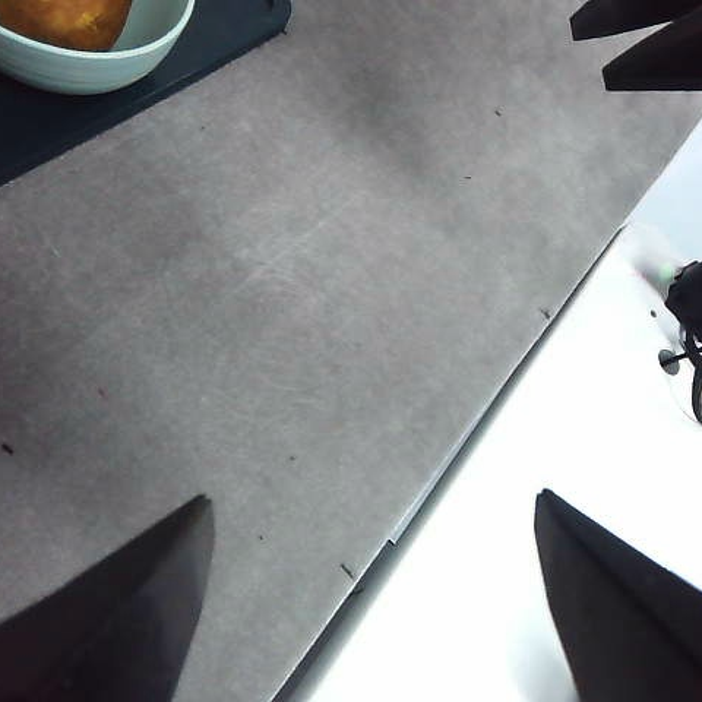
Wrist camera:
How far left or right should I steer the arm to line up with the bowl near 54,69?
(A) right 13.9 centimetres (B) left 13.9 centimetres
B
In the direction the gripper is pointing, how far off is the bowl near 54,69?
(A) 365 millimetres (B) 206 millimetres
B
